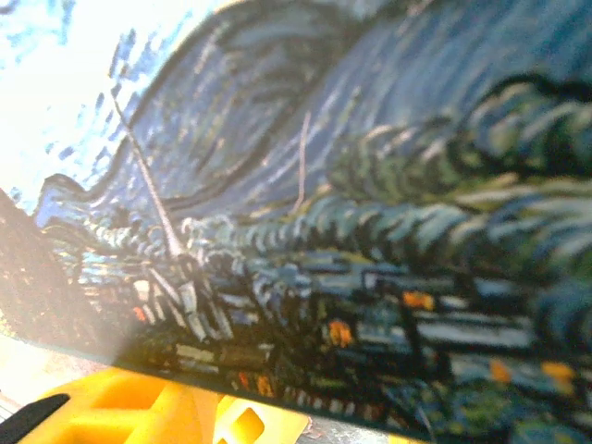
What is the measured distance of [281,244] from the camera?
1.98 inches

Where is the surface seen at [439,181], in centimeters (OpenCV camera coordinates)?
(1.5, -0.4, 3.9)

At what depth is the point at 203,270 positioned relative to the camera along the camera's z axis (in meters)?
0.058

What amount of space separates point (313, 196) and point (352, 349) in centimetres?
2.3

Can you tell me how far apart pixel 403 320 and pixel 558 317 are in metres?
0.017

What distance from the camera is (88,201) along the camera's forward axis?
62mm

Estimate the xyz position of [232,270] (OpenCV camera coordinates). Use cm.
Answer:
(-1.0, 0.8, 5.6)

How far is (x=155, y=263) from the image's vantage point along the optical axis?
0.062 m

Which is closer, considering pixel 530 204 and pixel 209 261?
pixel 530 204

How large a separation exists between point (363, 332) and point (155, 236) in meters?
0.037

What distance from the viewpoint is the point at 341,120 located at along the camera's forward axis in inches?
1.62

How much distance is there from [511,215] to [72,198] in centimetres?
6.7

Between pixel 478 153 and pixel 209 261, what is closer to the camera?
pixel 478 153

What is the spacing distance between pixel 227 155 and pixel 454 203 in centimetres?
2.9

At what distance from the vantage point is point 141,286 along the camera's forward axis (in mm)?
66

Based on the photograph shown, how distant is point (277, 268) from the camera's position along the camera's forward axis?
0.171 ft

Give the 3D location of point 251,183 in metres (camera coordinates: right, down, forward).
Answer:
(-0.007, -0.005, 0.049)

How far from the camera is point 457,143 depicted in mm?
37

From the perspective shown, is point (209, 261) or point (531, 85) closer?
point (531, 85)

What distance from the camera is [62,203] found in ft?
0.211

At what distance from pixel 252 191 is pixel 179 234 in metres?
0.016
